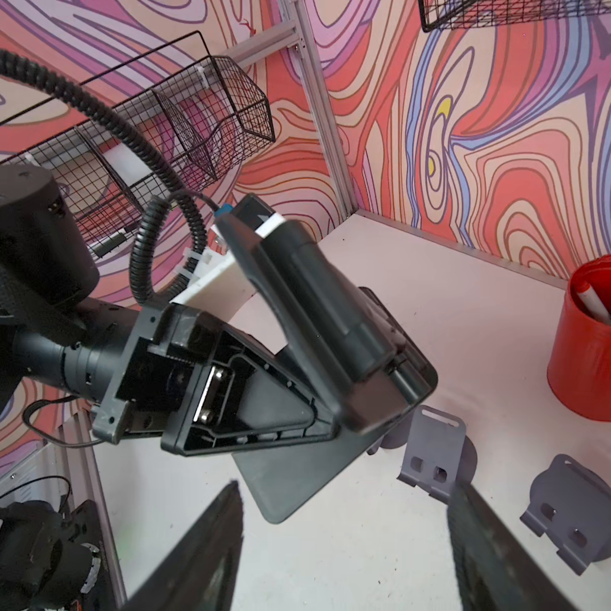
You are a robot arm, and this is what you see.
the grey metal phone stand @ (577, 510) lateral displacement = Right 206 mm
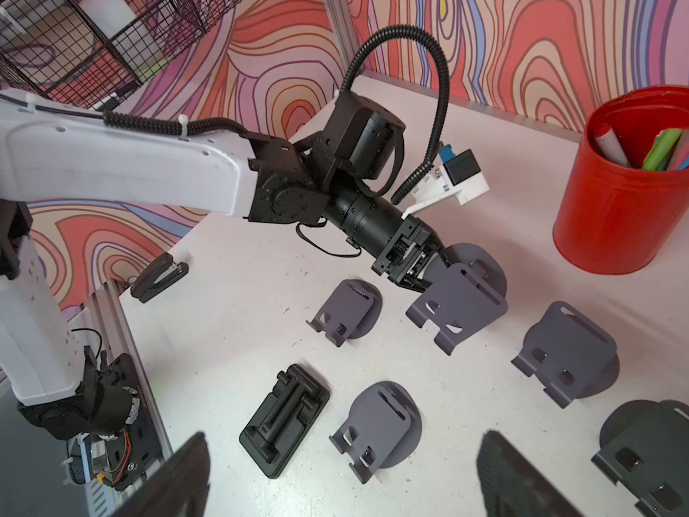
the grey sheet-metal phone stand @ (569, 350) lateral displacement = Right 208 mm
